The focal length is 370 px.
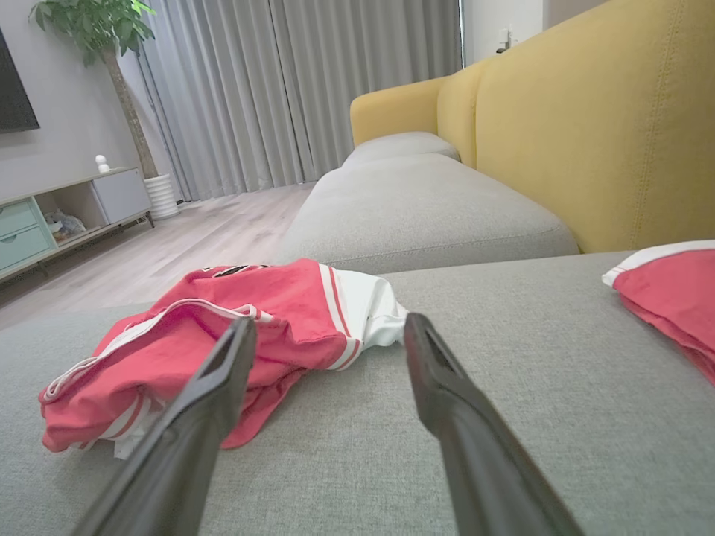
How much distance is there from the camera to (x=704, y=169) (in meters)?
0.516

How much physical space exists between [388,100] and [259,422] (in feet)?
9.257

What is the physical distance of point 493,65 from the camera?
134.5 centimetres

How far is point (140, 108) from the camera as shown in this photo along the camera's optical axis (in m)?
3.446

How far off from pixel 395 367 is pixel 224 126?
3906 millimetres

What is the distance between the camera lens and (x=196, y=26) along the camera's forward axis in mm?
3341

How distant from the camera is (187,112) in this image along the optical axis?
3.613 m

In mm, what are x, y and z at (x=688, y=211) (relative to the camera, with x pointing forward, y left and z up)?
(538, -457, 78)

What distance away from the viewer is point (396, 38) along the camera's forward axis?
3.296 metres

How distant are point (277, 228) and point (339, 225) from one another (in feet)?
5.192

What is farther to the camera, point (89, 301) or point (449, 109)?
point (449, 109)

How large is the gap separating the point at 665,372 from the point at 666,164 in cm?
41.4

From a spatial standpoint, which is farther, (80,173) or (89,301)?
(80,173)

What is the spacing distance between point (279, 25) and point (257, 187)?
143.6 cm

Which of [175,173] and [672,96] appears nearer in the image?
[672,96]

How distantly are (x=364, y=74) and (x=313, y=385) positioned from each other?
3625 millimetres

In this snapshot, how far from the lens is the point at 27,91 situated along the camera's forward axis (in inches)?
90.93

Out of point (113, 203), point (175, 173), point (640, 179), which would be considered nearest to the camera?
point (640, 179)

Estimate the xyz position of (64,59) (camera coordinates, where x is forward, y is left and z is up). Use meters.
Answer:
(2.637, 2.206, 1.582)

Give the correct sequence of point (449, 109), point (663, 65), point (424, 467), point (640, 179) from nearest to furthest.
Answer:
point (424, 467), point (663, 65), point (640, 179), point (449, 109)

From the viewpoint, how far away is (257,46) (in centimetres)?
337.1

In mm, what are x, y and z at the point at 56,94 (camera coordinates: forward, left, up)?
(2539, 2189, 1280)

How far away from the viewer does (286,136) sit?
3.635 meters
